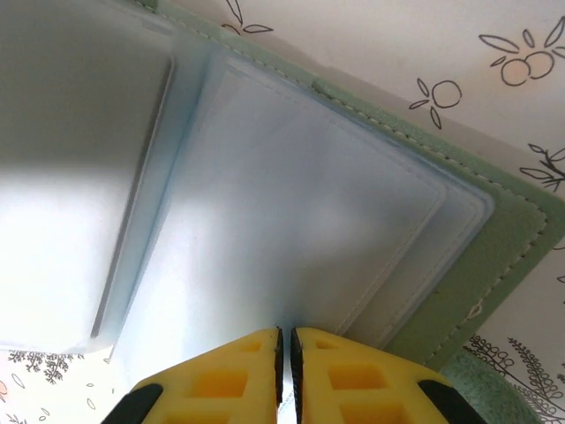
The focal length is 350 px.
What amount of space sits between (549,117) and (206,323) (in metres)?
0.097

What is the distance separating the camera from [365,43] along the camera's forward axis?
0.074 metres

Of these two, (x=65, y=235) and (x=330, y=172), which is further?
(x=65, y=235)

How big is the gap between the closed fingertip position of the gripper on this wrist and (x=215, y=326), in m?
0.022

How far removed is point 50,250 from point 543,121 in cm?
13.1

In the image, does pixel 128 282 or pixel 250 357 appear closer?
pixel 250 357

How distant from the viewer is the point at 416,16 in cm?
7.0

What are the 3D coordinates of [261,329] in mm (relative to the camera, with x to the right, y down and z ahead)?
(-6, 32, 95)

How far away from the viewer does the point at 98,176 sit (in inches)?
3.66

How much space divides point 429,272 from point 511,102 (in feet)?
0.128

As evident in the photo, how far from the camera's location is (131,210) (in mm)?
96

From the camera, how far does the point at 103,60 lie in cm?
8.5

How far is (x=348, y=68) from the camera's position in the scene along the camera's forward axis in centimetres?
7.6

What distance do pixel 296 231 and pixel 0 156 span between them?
92mm

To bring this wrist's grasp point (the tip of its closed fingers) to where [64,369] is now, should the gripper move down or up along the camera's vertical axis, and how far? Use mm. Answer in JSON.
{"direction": "down", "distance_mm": 28}

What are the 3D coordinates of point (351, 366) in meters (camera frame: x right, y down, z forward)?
(0.014, 0.032, 0.070)

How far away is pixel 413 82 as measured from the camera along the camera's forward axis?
0.073 meters

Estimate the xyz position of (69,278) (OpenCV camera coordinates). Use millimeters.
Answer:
(-66, 21, 105)

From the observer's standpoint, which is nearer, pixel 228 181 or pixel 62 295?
pixel 228 181

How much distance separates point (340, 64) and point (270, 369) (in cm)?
6.6

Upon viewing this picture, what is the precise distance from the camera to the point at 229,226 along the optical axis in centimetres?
9.0

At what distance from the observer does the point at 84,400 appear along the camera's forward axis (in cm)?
13.8

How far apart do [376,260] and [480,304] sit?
0.025m

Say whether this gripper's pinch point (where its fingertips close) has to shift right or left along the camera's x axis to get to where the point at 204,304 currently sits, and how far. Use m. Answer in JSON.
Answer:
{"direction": "left", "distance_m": 0.024}

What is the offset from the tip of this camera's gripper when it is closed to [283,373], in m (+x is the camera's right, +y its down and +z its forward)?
(-0.002, 0.010, 0.003)
